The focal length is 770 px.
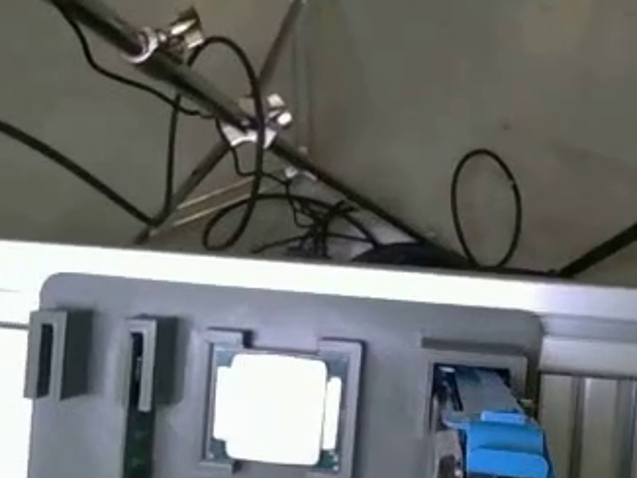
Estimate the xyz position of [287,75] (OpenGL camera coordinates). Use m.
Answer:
(-0.044, 0.242, -1.172)

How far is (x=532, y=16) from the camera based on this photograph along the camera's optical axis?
113.0 centimetres

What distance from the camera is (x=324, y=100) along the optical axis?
1162 millimetres

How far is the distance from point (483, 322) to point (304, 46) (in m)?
0.93

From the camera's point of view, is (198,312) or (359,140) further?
(359,140)

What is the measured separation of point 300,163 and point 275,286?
0.57 meters

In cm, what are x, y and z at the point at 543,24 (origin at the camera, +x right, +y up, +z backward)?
(33.3, 31.7, -112.6)

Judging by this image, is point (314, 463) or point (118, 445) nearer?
point (314, 463)

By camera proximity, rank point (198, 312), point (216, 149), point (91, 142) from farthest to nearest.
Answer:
1. point (91, 142)
2. point (216, 149)
3. point (198, 312)

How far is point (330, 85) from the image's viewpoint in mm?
1163

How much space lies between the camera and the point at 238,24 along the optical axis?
3.907 feet

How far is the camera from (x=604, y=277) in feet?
3.56

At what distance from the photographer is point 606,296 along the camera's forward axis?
11.96 inches

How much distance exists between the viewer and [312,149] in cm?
115.9

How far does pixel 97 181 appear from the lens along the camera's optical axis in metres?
1.18

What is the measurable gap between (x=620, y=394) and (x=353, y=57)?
3.031 ft

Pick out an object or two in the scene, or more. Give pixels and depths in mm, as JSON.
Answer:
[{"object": "moulded plastic holder tray", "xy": [93, 449], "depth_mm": 326}]

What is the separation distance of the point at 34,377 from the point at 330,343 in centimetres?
11.5
